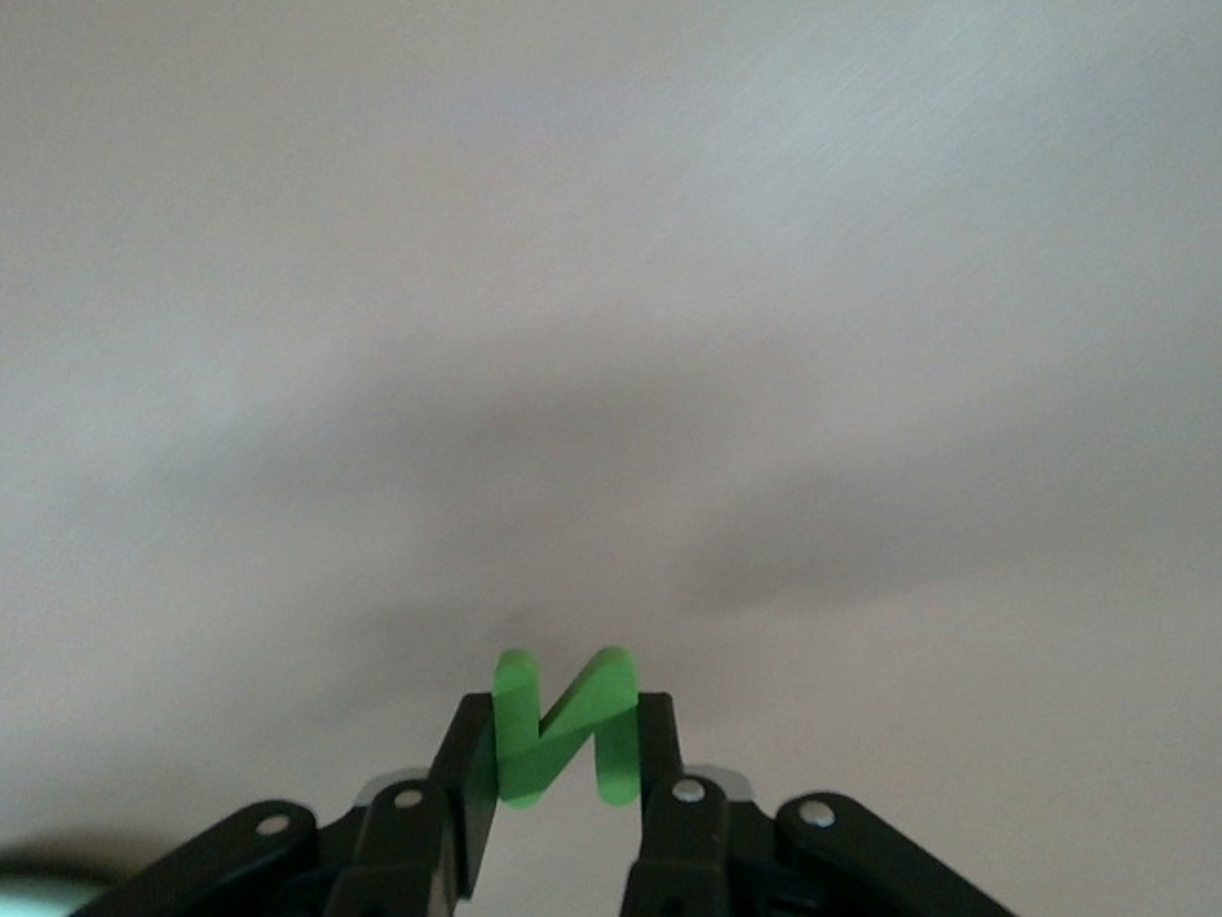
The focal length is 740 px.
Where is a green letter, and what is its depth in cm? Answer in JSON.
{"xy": [596, 707], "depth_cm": 14.7}
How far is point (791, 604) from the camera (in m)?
0.223
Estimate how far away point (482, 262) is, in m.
0.206
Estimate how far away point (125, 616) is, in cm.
24.0
